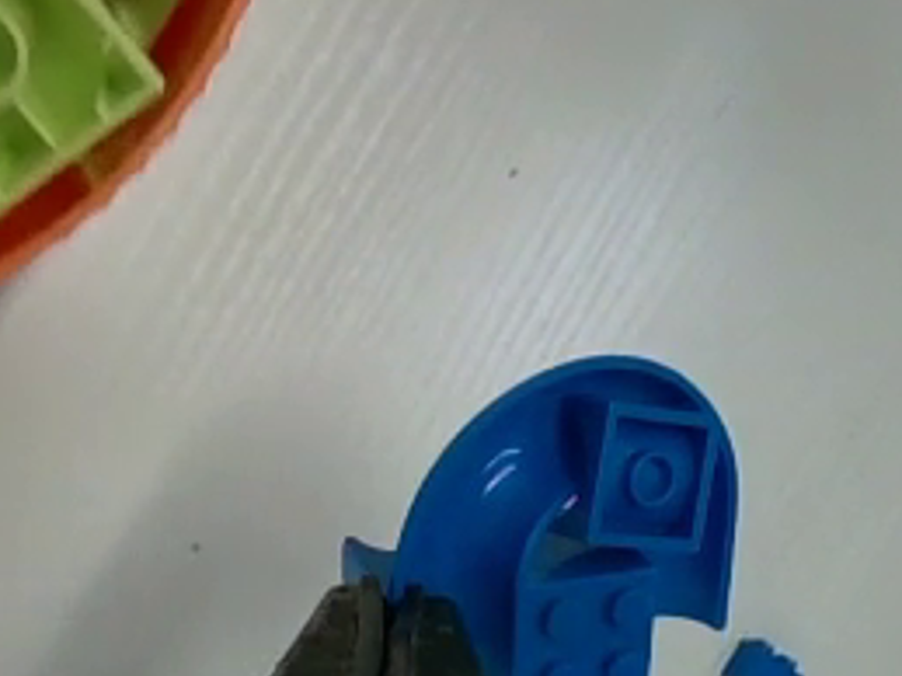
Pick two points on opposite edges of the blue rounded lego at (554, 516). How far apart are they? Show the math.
Physical span ≈ 3.2 cm
Edges: (464, 426), (657, 619)
Span in pixels = √((657 - 464)² + (619 - 426)²) = 273 px
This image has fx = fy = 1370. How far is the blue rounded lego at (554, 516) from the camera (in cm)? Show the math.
Distance from the camera = focal length × physical span / span in pixels = 1370 × 3.2 / 273 = 16.1 cm
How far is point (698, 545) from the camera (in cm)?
15.7
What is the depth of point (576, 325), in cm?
28.8
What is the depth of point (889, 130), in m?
0.31
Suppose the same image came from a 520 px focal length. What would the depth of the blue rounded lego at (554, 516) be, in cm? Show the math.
Distance from the camera = focal length × physical span / span in pixels = 520 × 3.2 / 273 = 6.1 cm
